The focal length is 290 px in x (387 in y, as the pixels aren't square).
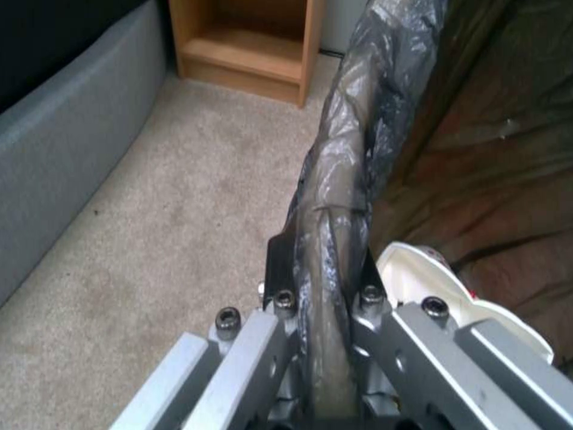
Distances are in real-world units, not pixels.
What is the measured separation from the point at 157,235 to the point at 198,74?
20.68 inches

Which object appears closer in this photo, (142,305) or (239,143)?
(142,305)

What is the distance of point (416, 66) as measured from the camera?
5.44 inches

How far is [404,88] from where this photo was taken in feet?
0.455

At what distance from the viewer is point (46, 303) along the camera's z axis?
20.33 inches

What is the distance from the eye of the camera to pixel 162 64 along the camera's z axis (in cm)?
85.3

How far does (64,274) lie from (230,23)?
83.5cm

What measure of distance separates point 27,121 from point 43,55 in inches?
3.86

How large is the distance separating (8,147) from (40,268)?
179 millimetres

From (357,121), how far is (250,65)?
2.896ft

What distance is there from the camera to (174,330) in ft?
1.706

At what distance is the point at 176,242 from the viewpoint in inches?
24.47

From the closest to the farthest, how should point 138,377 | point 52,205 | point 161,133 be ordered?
point 138,377, point 52,205, point 161,133

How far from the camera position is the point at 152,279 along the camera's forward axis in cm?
56.9

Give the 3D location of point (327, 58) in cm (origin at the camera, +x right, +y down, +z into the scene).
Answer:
(16.0, -45.7, 115.1)

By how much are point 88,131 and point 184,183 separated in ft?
0.687

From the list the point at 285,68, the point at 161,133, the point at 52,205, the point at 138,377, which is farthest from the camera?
the point at 285,68

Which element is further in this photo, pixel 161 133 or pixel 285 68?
pixel 285 68

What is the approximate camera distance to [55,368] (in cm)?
46.3

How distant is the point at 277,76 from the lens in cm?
92.6

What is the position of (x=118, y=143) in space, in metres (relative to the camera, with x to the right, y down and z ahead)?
(-0.401, -0.128, 0.706)

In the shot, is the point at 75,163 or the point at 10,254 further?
the point at 75,163

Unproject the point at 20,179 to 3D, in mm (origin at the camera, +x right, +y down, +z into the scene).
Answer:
(-441, -45, 489)
